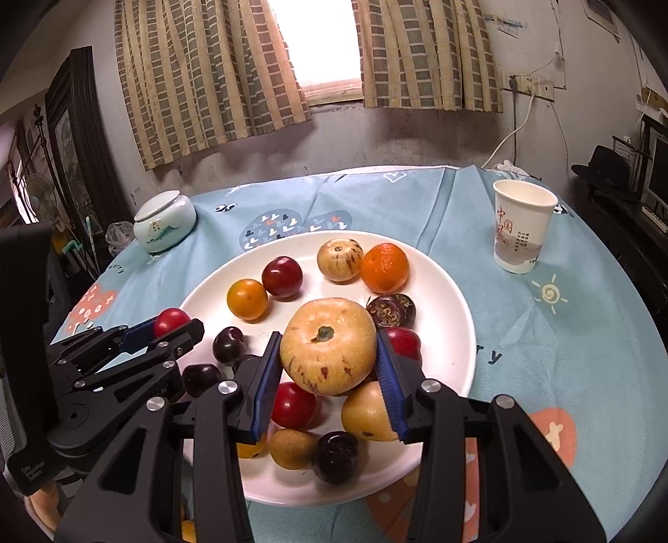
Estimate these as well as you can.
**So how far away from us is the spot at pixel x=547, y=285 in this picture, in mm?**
It's roughly 190 mm from the lens.

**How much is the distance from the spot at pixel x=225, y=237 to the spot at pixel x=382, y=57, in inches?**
About 28.3 in.

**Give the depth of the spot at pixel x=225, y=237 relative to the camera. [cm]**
That's 37.2 cm.

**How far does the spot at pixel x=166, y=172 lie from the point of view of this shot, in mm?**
1050 mm or so.

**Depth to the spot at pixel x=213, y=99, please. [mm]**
The depth is 713 mm.

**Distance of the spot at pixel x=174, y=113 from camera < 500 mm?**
no

